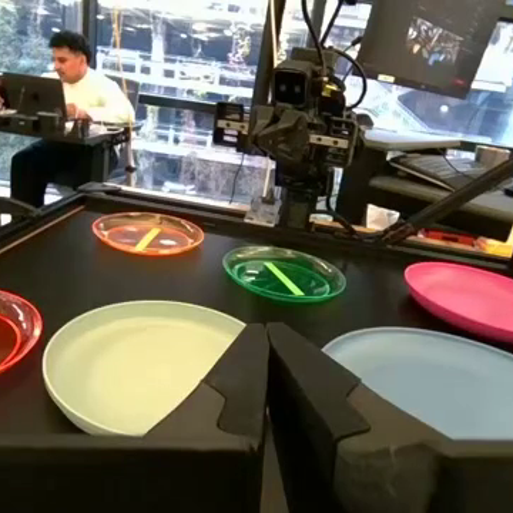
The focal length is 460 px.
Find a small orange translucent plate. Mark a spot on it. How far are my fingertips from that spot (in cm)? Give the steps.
Where the fingertips would meet: at (261, 342), depth ≈ 11.0 cm
Small orange translucent plate: at (147, 234), depth ≈ 69.3 cm
Ahead = object depth − fingertip depth = 69.3 − 11.0 = 58.3 cm
Right of the fingertips ≈ -11.8 cm
Down from the fingertips ≈ -6.0 cm
Total distance = √(ahead² + right² + down²) = √(58.3² + (-11.8)² + (-6.0)²) = 59.8 cm
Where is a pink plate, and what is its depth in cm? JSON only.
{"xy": [482, 301], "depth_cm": 61.6}
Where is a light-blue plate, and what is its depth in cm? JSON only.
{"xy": [466, 386], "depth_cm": 42.4}
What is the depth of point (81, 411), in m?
0.333
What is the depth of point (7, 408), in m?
0.329
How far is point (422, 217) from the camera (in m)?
0.738
